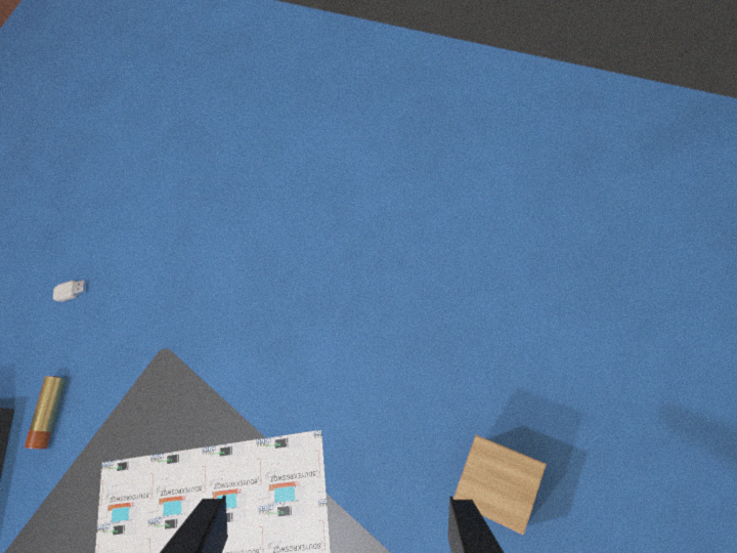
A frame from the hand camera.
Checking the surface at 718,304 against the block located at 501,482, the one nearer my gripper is the block located at 501,482.
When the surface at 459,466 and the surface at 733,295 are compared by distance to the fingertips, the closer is the surface at 459,466.
